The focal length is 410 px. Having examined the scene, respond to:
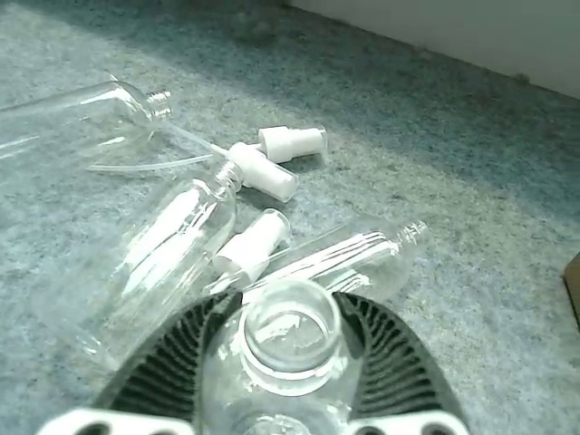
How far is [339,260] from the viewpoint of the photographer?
18.4 cm

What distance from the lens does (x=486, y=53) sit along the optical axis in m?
0.38

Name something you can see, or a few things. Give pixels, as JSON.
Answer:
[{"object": "clear bottle", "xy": [288, 349]}]

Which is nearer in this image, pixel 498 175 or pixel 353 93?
pixel 498 175

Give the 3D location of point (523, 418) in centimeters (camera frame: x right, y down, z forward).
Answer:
(9.6, 8.6, 17.7)

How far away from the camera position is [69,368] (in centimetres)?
16.9

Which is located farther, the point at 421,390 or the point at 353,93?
the point at 353,93

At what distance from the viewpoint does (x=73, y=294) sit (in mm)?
191

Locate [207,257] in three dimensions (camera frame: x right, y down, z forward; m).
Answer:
(-0.044, 0.019, 0.193)

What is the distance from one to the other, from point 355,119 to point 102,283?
20.6 centimetres

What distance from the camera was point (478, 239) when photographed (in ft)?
0.80

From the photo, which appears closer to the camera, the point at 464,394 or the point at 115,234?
the point at 464,394

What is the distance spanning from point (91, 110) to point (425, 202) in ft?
0.66

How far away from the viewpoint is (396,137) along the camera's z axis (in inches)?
11.78

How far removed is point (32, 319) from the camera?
181 mm

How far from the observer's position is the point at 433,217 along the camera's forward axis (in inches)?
9.84

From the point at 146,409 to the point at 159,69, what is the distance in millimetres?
301

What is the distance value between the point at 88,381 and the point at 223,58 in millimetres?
270
